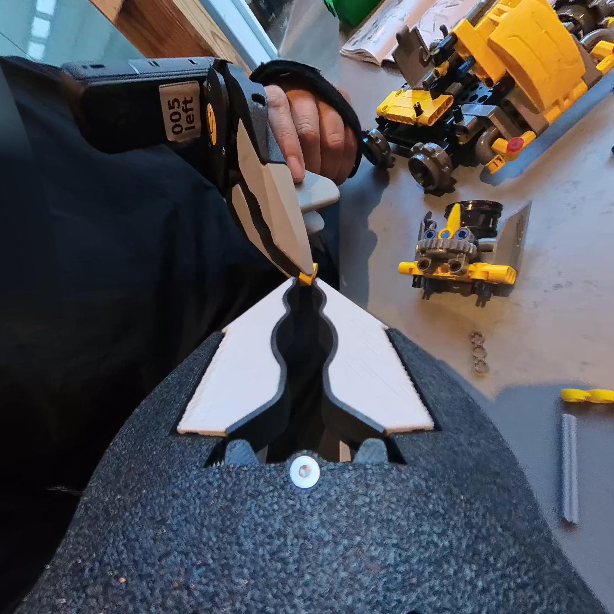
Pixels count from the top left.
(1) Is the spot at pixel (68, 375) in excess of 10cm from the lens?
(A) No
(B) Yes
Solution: (B)
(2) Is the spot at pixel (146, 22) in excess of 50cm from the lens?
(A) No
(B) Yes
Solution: (B)
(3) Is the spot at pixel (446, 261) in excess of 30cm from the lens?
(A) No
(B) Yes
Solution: (A)
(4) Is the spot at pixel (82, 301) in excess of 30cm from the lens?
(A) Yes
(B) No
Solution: (B)
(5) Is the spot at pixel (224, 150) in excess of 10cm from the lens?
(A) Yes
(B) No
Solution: (A)
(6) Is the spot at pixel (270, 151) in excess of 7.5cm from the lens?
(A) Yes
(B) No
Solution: (A)
